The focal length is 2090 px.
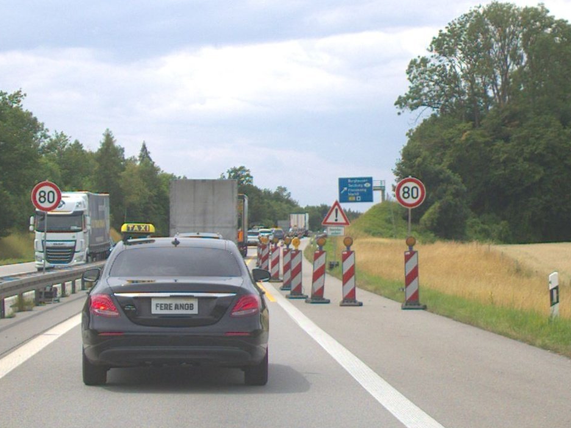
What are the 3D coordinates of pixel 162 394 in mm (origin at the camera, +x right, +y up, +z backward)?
(-1126, -1649, -19150)

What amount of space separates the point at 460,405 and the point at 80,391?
3.61m

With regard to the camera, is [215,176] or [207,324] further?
[215,176]

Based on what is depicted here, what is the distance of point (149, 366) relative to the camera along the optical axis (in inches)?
751

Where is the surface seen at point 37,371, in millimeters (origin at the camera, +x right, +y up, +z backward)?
(-2610, -1648, -21875)

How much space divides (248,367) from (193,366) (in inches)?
37.8

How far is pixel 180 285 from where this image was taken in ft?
62.1

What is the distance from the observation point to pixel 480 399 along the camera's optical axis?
18.8 meters

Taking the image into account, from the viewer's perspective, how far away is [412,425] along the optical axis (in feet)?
53.4

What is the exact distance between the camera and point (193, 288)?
62.8ft

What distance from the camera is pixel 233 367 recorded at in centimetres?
1913

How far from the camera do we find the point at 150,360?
62.0 ft

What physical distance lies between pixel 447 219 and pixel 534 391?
1273 inches

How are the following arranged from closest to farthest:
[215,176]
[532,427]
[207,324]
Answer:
1. [532,427]
2. [207,324]
3. [215,176]

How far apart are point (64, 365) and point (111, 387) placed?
3344 mm

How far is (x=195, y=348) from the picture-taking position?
18.6m

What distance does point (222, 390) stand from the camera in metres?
19.5

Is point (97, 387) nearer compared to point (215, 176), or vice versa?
point (97, 387)

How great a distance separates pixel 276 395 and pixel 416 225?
32790 millimetres

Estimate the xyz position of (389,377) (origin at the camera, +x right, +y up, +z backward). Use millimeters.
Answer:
(1057, -1654, -21294)

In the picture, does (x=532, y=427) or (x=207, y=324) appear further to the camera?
(x=207, y=324)

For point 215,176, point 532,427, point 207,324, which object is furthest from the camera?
point 215,176

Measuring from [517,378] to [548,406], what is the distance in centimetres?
314
